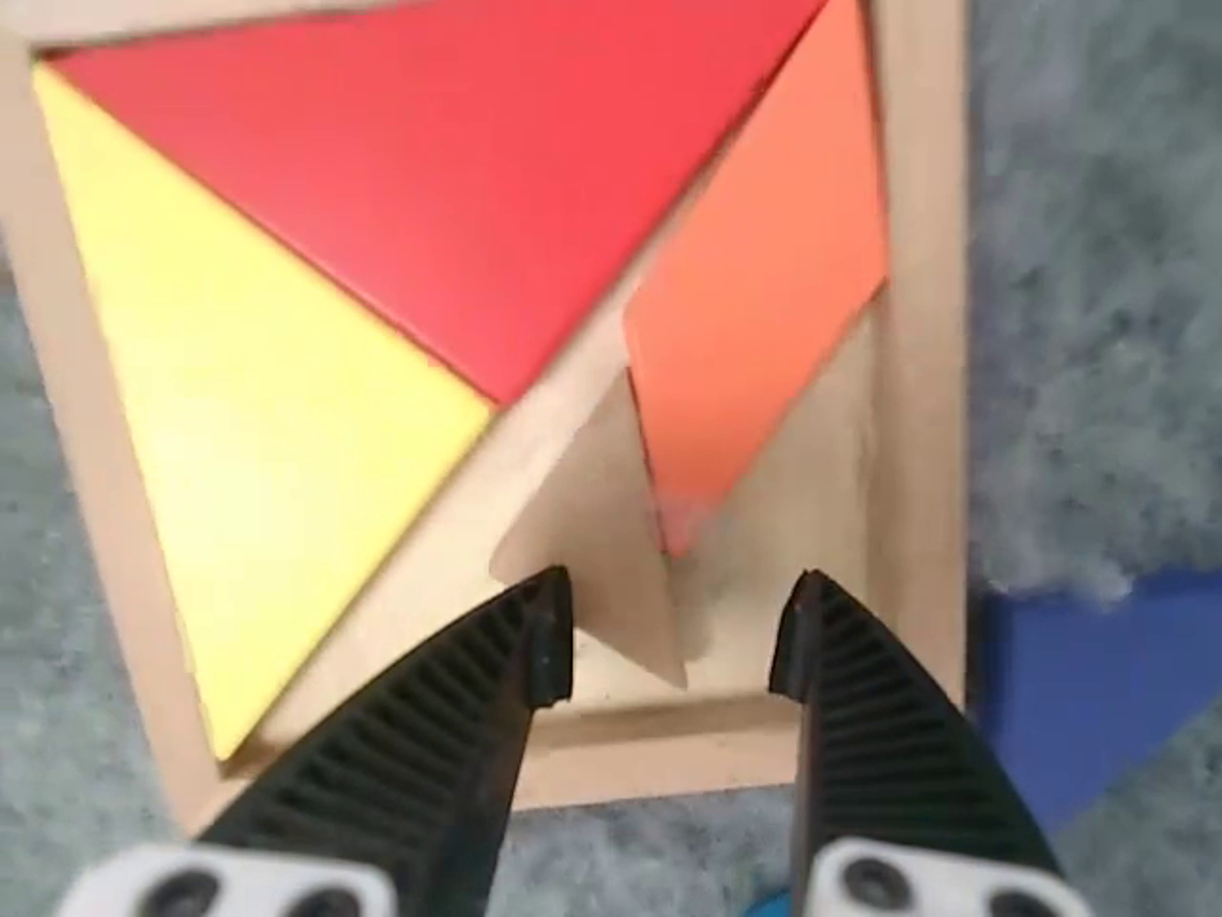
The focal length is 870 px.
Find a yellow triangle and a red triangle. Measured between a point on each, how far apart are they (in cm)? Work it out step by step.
Yellow triangle: at (231, 423), depth ≈ 12.5 cm
Red triangle: at (442, 155), depth ≈ 11.5 cm
Gap across the image ≈ 4.7 cm
Depth gap = 12.5 - 11.5 = 1.0 cm
Straight-line distance = √(gap across the image² + depth gap²) = √(4.7² + 1.0²) = 4.8 cm
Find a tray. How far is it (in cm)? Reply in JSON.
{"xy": [917, 383], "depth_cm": 12.0}
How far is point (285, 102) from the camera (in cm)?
11.4
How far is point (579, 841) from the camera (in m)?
0.15
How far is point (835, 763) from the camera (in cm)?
8.8
